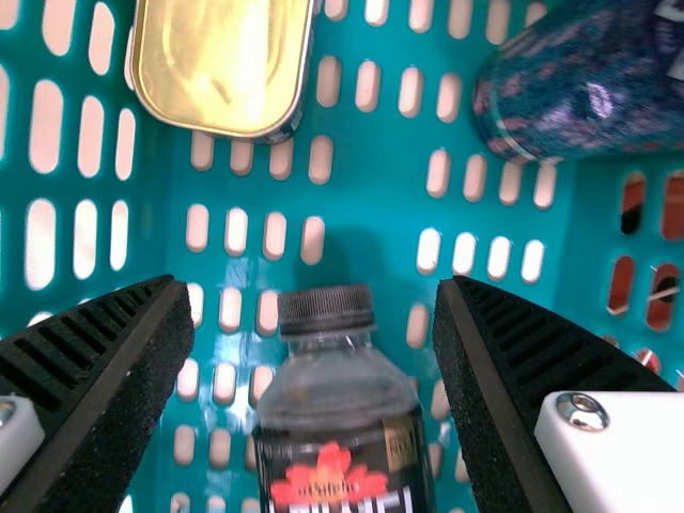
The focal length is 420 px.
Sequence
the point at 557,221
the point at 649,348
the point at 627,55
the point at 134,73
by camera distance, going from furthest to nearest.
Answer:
the point at 557,221 → the point at 649,348 → the point at 134,73 → the point at 627,55

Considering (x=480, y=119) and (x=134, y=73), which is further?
(x=480, y=119)

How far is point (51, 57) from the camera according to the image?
0.376 ft

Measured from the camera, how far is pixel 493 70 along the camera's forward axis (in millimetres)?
169

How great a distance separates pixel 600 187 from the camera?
0.604ft

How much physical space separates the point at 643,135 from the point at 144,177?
6.71 inches

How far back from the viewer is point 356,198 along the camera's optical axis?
194 mm

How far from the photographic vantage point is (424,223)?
0.651ft

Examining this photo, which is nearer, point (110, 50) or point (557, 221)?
point (110, 50)

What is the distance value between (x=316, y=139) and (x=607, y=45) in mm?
115

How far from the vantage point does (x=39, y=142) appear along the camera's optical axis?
114 mm

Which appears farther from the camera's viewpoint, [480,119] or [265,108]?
[480,119]

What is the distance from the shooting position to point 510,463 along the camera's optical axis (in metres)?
0.064

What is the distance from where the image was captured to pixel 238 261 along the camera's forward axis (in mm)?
194

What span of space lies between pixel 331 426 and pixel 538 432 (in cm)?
8.6

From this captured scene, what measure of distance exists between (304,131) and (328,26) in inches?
1.85

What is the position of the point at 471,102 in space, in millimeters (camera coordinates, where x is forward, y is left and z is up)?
(190, -59, 68)

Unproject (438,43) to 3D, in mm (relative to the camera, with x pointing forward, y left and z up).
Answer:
(187, -44, 93)

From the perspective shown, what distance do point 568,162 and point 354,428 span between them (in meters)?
0.157

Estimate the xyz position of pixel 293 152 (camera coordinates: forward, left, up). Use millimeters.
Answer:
(188, 22, 44)

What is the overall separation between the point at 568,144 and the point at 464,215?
0.062 m

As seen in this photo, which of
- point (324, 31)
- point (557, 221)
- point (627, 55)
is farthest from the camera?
point (557, 221)

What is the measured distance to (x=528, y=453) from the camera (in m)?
0.065
